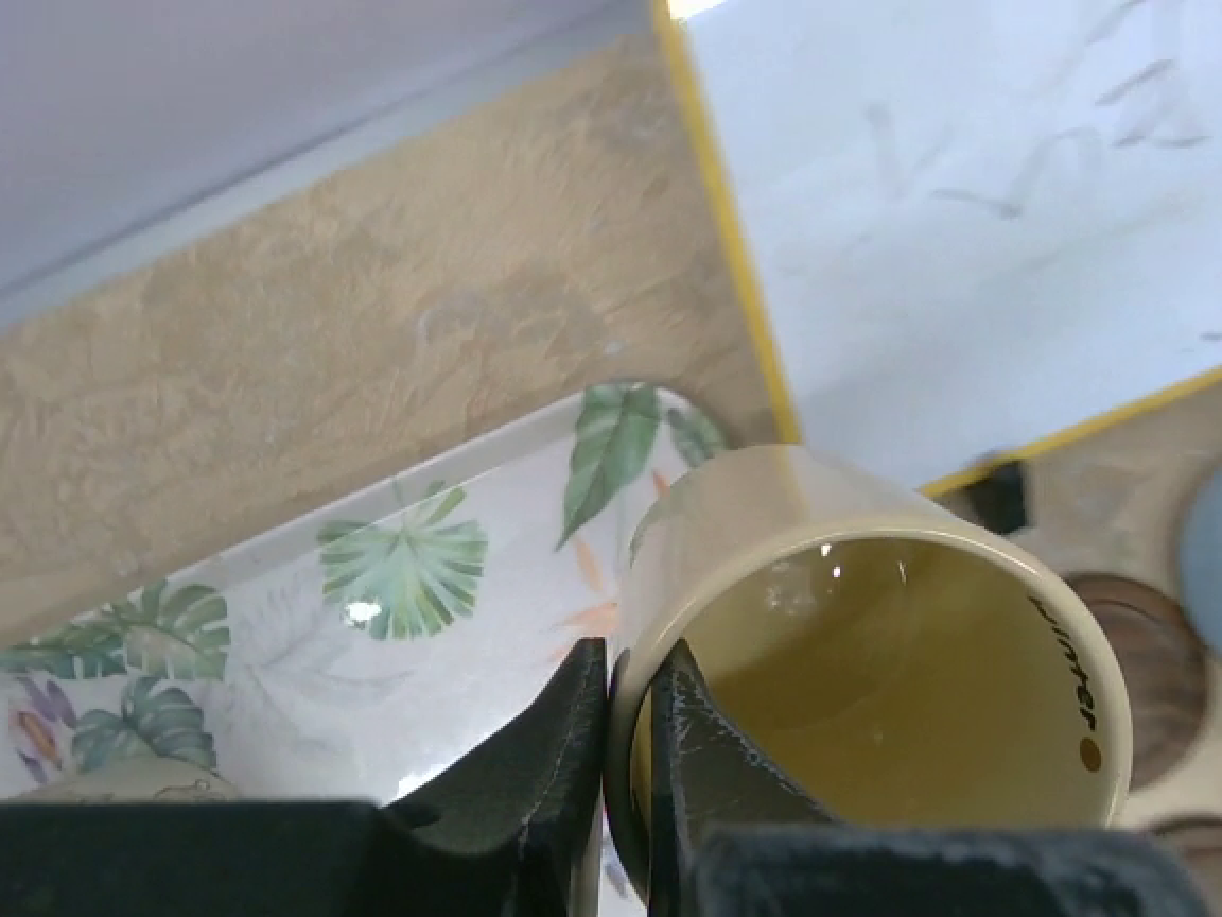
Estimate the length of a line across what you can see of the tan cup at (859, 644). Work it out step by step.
True size: about 7.4 cm
Endpoints: (613, 679), (1090, 613)
Size in the image = sqrt((1090 - 613)^2 + (679 - 613)^2) = 482 px
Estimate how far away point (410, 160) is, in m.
0.36
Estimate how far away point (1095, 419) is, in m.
0.32
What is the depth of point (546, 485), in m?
0.34
